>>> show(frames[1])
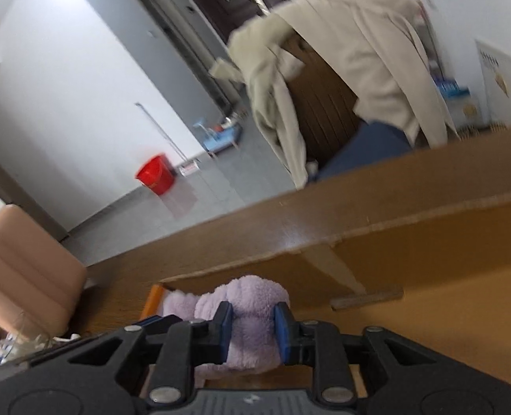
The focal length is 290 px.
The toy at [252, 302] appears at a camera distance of 5 inches.
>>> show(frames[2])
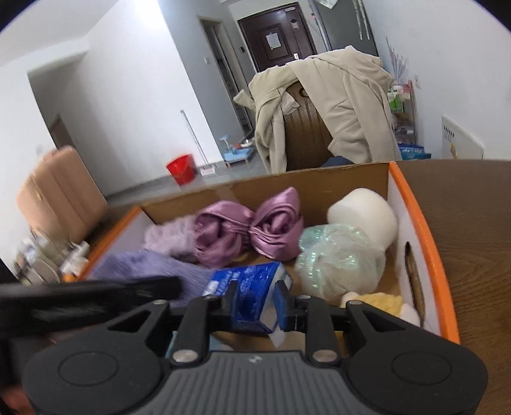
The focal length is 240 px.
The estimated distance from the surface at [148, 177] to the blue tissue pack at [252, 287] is 135 inches.
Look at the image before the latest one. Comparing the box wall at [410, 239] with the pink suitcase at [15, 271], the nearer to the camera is the box wall.
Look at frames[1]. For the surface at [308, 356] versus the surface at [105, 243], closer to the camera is the surface at [308, 356].
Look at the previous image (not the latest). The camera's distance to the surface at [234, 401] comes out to 2 inches.
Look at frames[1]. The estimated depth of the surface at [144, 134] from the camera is 99 inches.
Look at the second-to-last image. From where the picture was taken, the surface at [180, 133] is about 98 inches away.
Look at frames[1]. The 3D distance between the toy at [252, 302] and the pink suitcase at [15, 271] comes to 17 inches.
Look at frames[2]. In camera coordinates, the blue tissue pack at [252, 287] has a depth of 6 inches.
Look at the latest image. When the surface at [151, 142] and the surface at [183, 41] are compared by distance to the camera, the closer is the surface at [183, 41].
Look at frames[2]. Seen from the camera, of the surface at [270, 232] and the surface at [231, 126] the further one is the surface at [231, 126].
